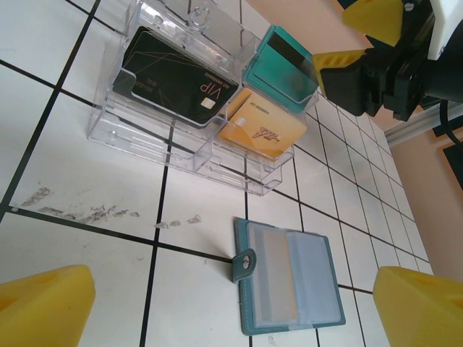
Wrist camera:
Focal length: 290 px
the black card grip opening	2 in
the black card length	3 in
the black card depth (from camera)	9 in
